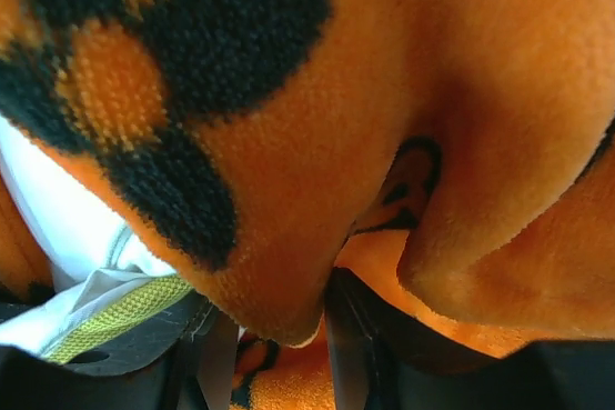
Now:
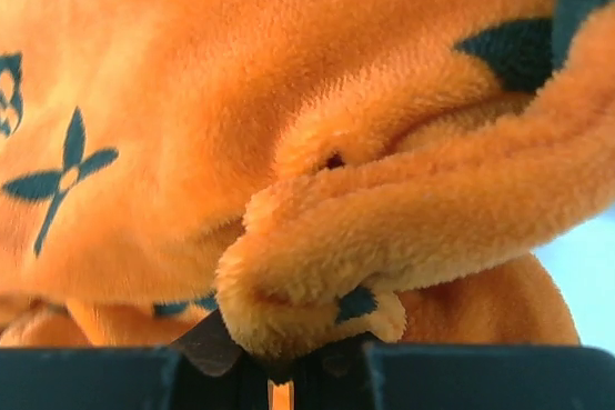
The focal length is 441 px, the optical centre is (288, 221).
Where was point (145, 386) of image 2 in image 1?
on the gripper
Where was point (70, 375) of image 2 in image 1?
on the gripper
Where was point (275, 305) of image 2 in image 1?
moved
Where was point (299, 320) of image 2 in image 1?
moved
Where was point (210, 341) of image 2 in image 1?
on the gripper
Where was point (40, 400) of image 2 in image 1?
on the gripper
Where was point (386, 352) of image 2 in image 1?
on the gripper
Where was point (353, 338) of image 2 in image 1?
on the gripper
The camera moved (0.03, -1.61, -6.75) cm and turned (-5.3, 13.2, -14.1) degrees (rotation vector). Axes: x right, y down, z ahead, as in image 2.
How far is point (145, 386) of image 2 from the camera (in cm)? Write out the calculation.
Match in image 1: it moves with the camera, so can't triangulate
Estimated depth ≈ 3.2 cm
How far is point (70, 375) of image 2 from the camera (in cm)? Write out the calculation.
Match in image 1: it moves with the camera, so can't triangulate
Estimated depth ≈ 3.3 cm
